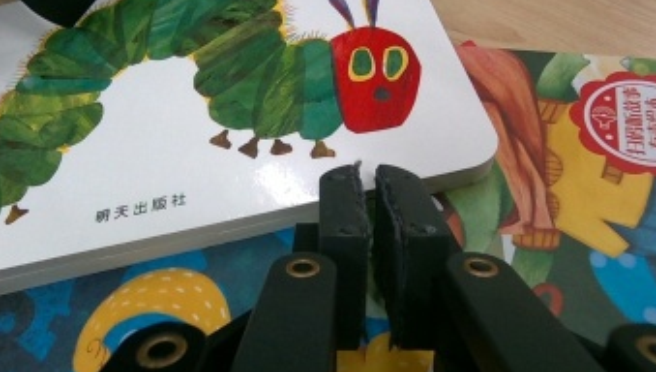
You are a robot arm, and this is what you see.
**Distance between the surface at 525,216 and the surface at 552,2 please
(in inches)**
5.0 in

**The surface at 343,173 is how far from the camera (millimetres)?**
92 mm

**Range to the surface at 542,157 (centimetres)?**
11.7 cm

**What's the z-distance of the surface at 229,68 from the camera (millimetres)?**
126 mm

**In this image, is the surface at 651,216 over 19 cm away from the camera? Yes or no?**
no

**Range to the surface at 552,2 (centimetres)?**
18.5 cm

